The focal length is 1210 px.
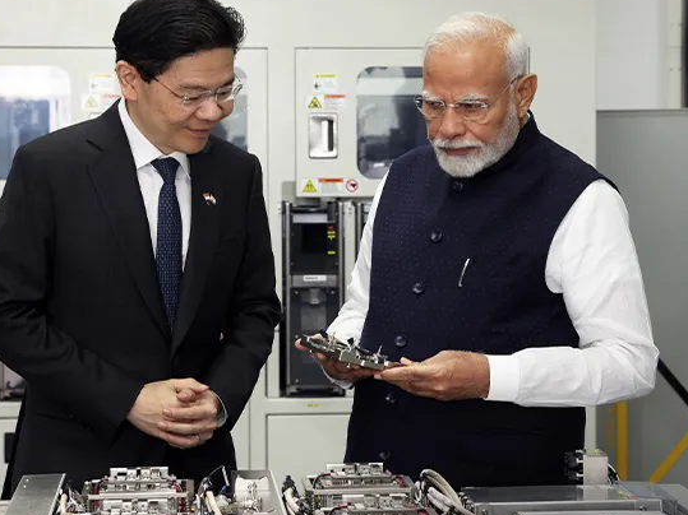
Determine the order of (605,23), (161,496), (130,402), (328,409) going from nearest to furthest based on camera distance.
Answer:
(161,496) < (130,402) < (328,409) < (605,23)

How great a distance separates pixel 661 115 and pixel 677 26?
151 centimetres

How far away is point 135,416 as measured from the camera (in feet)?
6.83

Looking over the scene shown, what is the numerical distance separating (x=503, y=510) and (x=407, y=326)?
67 cm

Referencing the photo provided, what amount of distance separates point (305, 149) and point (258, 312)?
76.0 inches

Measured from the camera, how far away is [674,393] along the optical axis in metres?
4.65

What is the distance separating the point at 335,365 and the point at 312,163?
2.14 m

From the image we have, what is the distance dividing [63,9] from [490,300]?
2.45 meters

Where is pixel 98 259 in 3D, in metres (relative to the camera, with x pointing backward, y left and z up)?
(-2.15, 0.44, 0.00)

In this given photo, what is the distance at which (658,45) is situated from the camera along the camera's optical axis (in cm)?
603

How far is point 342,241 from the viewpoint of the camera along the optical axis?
4.25 metres

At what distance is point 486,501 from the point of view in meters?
1.70

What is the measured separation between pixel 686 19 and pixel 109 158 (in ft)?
14.5

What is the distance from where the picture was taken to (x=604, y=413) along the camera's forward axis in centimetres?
466

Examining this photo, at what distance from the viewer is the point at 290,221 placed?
4214mm

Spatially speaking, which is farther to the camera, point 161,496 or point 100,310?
point 100,310

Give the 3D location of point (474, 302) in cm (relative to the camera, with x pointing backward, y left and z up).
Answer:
(-221, -24, -8)

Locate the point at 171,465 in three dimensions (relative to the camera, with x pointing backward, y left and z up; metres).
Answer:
(-2.21, 0.32, -0.38)

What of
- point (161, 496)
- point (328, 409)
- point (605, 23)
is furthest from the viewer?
point (605, 23)

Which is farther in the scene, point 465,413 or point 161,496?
point 465,413

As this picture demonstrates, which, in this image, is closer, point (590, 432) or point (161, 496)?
point (161, 496)

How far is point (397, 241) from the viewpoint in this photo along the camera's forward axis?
7.70 ft

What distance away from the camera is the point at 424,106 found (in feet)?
7.38
